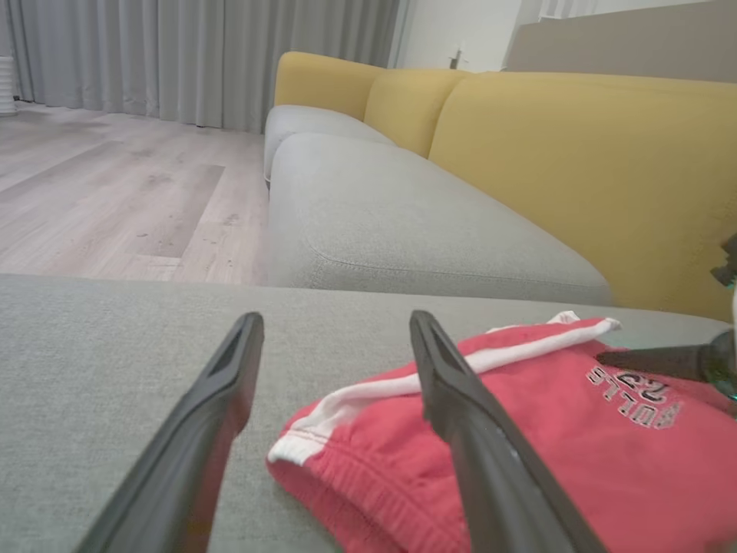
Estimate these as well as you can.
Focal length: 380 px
Q1. Estimate the distance from the camera to pixel 501,452. Measure in cm. Leave out the unit.
A1. 6.6

Q2. Give the depth of pixel 292,521 relative to the camera. Measure in cm. Leave out the unit.
A2. 15.1

Q3. Need the closer of pixel 348,476 and pixel 126,425 to the camera.
A3. pixel 348,476

Q4. Could you tell me how far apart pixel 472,151 and pixel 501,335 really are (cm)? Leave out the unit.
A4. 111.1

Q5. What is the distance between the camera and pixel 472,151 (cm)? Leave out the unit.
A5. 127.2

Q6. So which is further, pixel 65,203 or pixel 501,335?
A6. pixel 65,203

Q7. Give the 3D distance separating pixel 501,452 and pixel 65,203. Measure in cm. Leave out the unit.
A7. 166.6

